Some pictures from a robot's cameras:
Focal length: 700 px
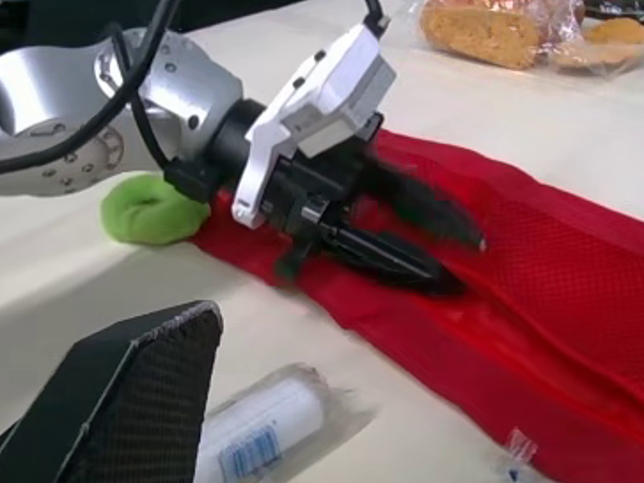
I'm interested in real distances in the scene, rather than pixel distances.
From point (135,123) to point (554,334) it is 222 mm.
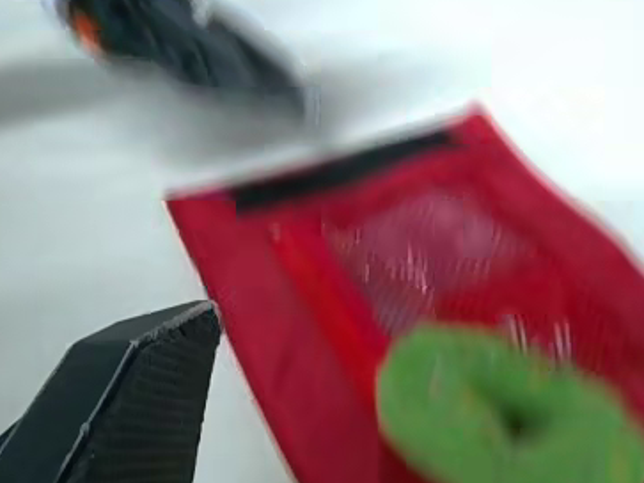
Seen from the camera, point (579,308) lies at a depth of 282 mm.
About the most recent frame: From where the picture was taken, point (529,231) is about 321 mm away.
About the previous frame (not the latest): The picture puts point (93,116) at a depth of 327 mm.
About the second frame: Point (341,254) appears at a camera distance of 310 mm.
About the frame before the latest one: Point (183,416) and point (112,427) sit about 19 mm from each other.
